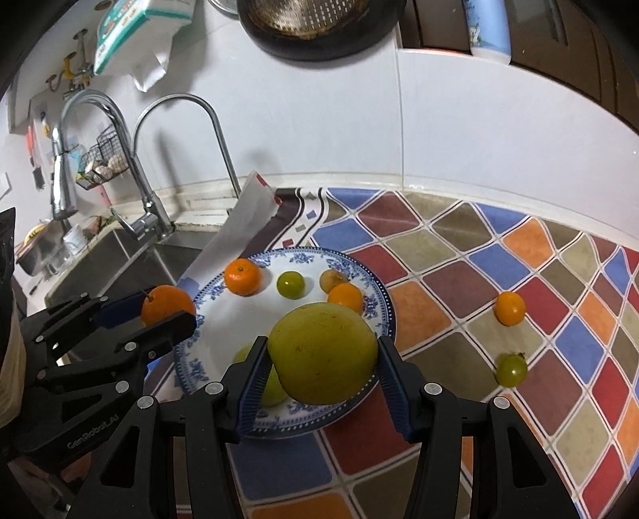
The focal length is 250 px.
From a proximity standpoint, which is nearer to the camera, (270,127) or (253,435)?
(253,435)

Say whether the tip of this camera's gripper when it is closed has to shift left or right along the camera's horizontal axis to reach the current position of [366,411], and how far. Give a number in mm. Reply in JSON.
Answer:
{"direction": "right", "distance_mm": 31}

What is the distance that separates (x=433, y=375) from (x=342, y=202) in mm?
268

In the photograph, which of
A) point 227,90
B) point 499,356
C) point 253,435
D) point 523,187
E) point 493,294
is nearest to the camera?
point 253,435

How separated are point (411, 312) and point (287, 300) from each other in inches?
4.97

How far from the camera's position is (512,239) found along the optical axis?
26.7 centimetres

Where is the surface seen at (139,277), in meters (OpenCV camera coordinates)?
(-0.357, 0.006, 0.383)

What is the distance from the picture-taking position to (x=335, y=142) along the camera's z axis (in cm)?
32.3

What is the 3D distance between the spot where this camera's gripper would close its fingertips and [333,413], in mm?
66

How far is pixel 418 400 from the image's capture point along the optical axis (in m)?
0.068

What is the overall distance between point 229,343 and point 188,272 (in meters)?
0.130

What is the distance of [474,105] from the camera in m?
0.211

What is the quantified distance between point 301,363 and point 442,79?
1.101 feet

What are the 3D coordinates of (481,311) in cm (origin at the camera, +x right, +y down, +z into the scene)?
(15.9, 3.7, 21.0)

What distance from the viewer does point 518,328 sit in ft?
0.606

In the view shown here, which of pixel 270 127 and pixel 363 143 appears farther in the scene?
pixel 270 127

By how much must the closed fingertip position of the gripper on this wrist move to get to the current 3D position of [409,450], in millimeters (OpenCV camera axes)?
(60, 89, 5)

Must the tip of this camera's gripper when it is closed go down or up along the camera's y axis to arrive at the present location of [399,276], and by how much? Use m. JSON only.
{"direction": "up", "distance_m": 0.034}

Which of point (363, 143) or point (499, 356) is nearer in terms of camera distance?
point (499, 356)

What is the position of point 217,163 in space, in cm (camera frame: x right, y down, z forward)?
(-20.9, -21.9, 41.9)

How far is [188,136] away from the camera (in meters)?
0.388

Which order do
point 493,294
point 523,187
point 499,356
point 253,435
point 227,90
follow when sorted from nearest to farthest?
point 253,435, point 499,356, point 493,294, point 523,187, point 227,90

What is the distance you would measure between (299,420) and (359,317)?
0.103 metres

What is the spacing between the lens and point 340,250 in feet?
1.013

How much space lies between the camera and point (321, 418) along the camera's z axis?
15.2 centimetres

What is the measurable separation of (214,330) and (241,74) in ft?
1.228

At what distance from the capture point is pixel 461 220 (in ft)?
0.961
